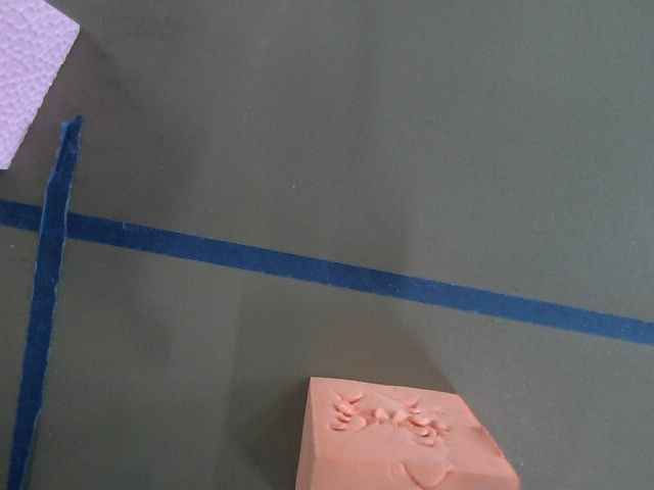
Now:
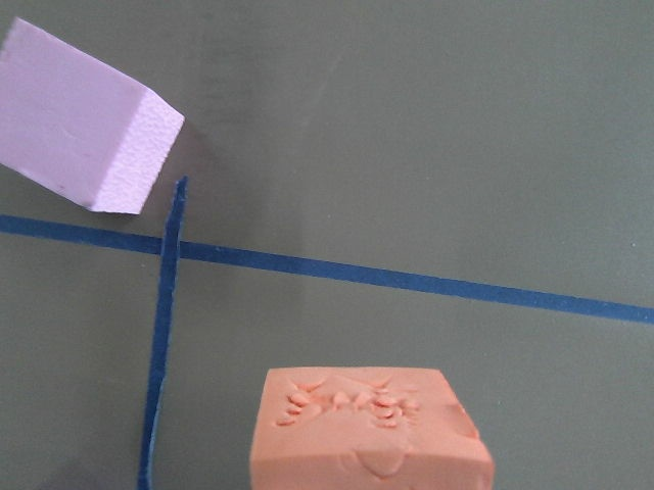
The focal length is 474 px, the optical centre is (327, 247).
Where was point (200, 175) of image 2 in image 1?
[102, 114]
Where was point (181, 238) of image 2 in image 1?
[70, 209]
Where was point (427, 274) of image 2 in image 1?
[432, 278]
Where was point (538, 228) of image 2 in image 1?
[594, 219]
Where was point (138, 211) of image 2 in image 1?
[6, 166]
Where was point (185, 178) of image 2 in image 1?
[78, 119]
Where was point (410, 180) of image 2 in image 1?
[414, 139]
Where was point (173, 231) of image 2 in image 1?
[58, 197]
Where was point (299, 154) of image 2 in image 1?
[252, 92]
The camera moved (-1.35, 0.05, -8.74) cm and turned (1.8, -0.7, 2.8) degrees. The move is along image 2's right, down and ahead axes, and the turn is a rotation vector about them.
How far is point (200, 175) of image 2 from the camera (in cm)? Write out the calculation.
Same point in image 1: (102, 114)
Lens distortion: small
Corrected for the turn = (102, 114) rotated by (-1.8, 0.7, -2.8) degrees = (105, 141)
Shift in x = 105 - 200 = -95 px
Pixels from centre = 105 - 327 = -222 px
Depth = (focal length * move right - pixels from centre * move ahead) / shift = (474 * (-1.35) - (-222) * (-8.74)) / (-95) = (-639.9 - 1940.28) / (-95) = -2580.18 / (-95) = 27.2 cm
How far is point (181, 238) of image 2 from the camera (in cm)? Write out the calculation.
Same point in image 1: (70, 209)
Lens distortion: small
Corrected for the turn = (70, 209) rotated by (-1.8, 0.7, -2.8) degrees = (77, 236)
Shift in x = 77 - 181 = -104 px
Pixels from centre = 77 - 327 = -250 px
Depth = (focal length * move right - pixels from centre * move ahead) / shift = (474 * (-1.35) - (-250) * (-8.74)) / (-104) = (-639.9 - 2185) / (-104) = -2824.9 / (-104) = 27.2 cm
